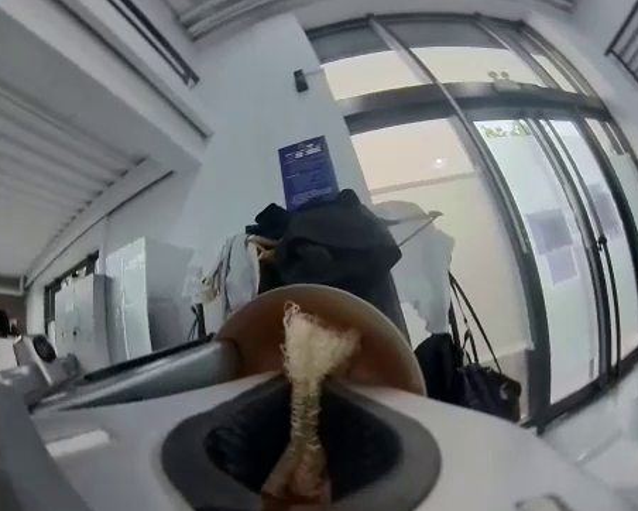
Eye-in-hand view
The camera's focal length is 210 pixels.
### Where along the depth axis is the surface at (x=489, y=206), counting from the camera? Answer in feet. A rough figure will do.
Approx. 4 ft.

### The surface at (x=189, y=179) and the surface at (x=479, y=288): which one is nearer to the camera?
The surface at (x=479, y=288).

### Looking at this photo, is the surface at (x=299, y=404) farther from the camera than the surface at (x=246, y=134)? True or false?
False.

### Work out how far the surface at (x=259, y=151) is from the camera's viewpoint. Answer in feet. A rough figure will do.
Approx. 4 ft.

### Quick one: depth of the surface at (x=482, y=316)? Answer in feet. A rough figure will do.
Approx. 4 ft.

